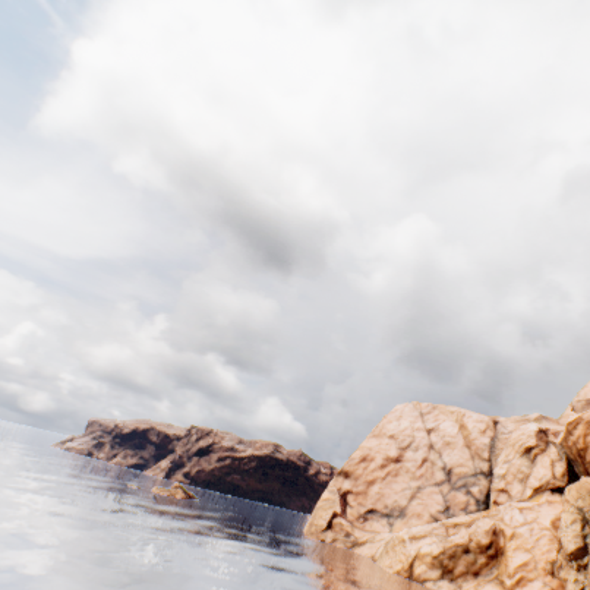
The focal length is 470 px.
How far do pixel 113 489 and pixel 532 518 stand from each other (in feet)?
197

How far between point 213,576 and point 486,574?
1304 inches

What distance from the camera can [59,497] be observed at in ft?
182

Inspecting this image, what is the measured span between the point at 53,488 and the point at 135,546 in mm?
29275

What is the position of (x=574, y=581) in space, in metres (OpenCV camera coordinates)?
(25.09, 25.58, 39.14)

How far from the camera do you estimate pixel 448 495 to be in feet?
253

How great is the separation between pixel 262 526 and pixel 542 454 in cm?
4279

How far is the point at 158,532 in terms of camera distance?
47415 millimetres

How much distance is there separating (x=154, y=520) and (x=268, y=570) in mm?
18820

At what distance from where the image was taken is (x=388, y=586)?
1804 inches

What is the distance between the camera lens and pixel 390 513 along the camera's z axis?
7866cm

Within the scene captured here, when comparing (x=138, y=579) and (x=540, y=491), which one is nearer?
(x=138, y=579)

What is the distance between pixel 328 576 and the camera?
145 ft

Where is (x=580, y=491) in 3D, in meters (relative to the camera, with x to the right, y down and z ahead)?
(30.39, 20.80, 46.21)

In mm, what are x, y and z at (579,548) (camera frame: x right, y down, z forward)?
(25895, 22964, 39680)

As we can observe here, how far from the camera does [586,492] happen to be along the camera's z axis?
4575 centimetres

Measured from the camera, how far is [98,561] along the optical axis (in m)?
31.8

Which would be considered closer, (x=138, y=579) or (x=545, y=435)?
(x=138, y=579)

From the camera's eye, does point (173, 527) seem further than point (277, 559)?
Yes

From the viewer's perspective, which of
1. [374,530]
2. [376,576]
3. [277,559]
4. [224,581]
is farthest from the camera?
[374,530]

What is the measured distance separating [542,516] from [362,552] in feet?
84.8

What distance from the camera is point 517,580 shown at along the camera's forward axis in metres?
47.3

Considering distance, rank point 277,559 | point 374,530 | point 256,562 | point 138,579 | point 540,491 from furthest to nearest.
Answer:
point 374,530 > point 540,491 > point 277,559 > point 256,562 > point 138,579
